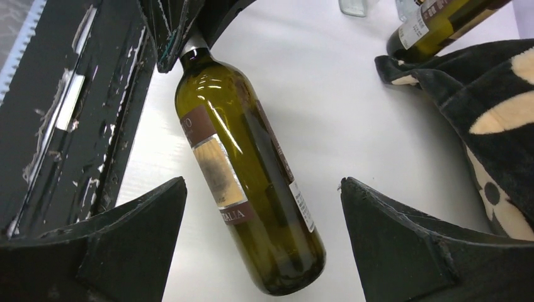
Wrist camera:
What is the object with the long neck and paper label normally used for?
Holding a drink, such as wine
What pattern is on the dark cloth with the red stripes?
It has light spots, not red stripes.
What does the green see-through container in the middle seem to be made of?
It seems to be made of glass.
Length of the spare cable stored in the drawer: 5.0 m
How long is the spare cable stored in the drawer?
5.0 m
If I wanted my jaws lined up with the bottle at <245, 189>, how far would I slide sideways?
Left: 0.014 meters.
